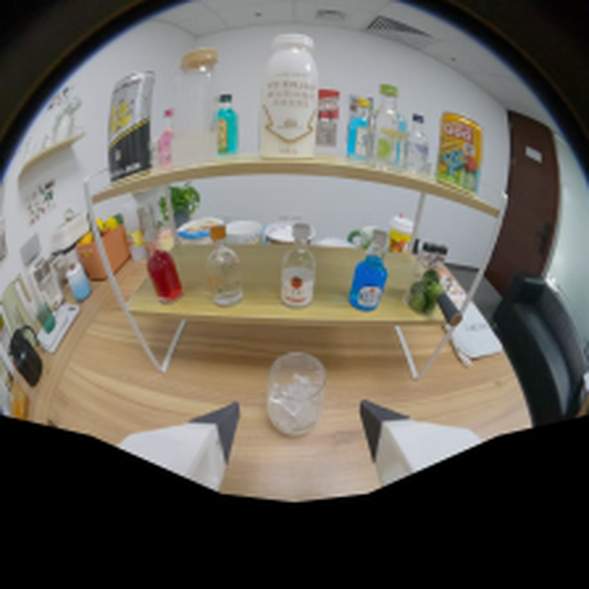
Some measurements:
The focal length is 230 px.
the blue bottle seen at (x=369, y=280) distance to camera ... 251 mm
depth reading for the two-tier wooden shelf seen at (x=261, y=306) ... 280 mm
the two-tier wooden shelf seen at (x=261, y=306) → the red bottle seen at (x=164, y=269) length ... 130 mm
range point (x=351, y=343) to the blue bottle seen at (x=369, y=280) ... 225 mm
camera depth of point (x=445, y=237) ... 2087 mm
